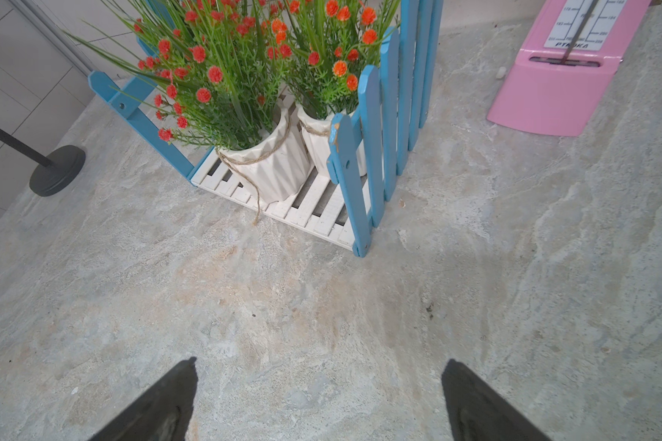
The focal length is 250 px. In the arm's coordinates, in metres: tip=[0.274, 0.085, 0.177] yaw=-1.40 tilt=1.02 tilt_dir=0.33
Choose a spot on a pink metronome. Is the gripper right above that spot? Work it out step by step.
Pink metronome: pixel (561, 75)
Spot straight below the gripper: (368, 379)
Error right in the image ≈ 0.215 m
Error up in the image ≈ 0.239 m
Image right, in the arm's axes = (cos(yaw), sin(yaw)) = (cos(-1.40), sin(-1.40)) = (0.170, -0.985)
Image up, in the arm's axes = (-sin(yaw), cos(yaw)) = (0.985, 0.170)
Move = error right * image right + error up * image up = 0.215 * (0.170, -0.985) + 0.239 * (0.985, 0.170) = (0.272, -0.171) m
New position = tip + move = (0.274, 0.085) + (0.272, -0.171) = (0.546, -0.086) m
Length of the move = sqrt(0.272^2 + (-0.171)^2) = 0.321 m
Lined up (within 0.02 m)? 0.321 >= 0.02, so no
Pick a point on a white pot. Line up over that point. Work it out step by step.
White pot: pixel (316, 141)
Spot straight below the gripper: (368, 379)
Error right in the image ≈ -0.028 m
Error up in the image ≈ 0.203 m
Image right, in the arm's axes = (cos(yaw), sin(yaw)) = (cos(-1.40), sin(-1.40)) = (0.170, -0.985)
Image up, in the arm's axes = (-sin(yaw), cos(yaw)) = (0.985, 0.170)
Move = error right * image right + error up * image up = -0.028 * (0.170, -0.985) + 0.203 * (0.985, 0.170) = (0.195, 0.062) m
New position = tip + move = (0.274, 0.085) + (0.195, 0.062) = (0.469, 0.147) m
Length of the move = sqrt(0.195^2 + 0.062^2) = 0.205 m
Lined up to begin with (within 0.02 m)? 0.205 >= 0.02, so no
